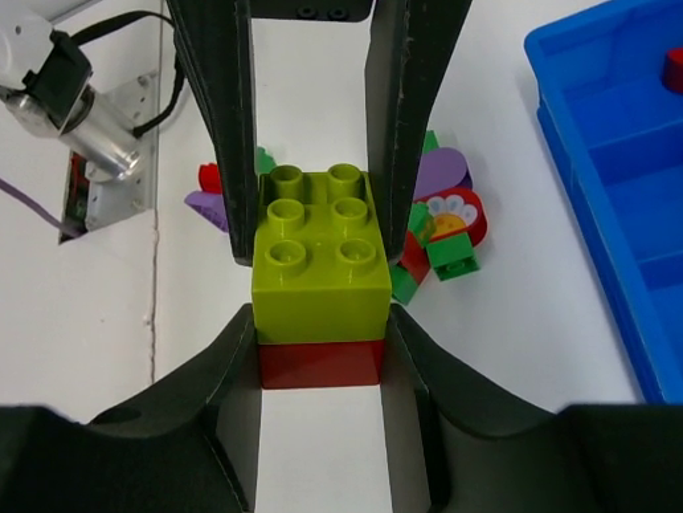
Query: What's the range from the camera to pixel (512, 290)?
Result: 37.8 centimeters
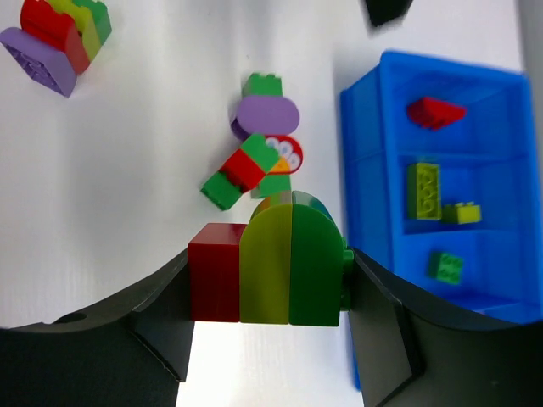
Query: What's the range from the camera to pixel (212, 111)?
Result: 33.2 centimeters
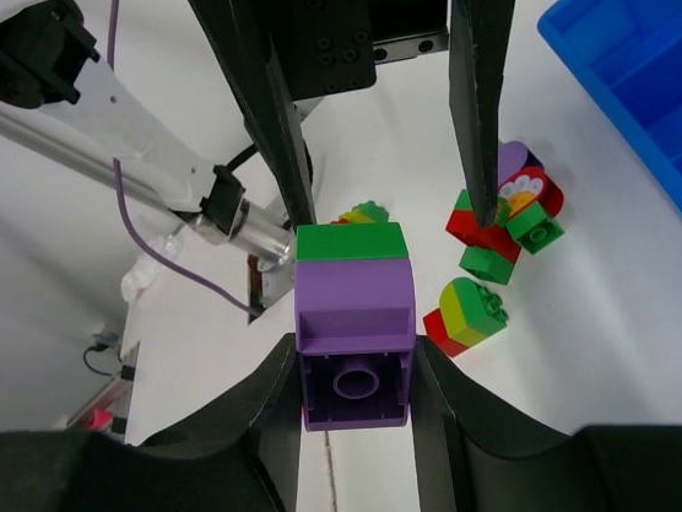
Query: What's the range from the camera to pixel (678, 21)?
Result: 37.3 centimeters
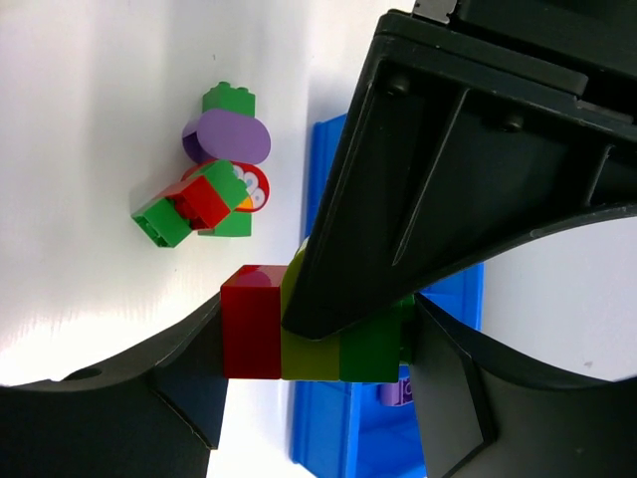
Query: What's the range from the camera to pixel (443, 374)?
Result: 9.7 centimeters
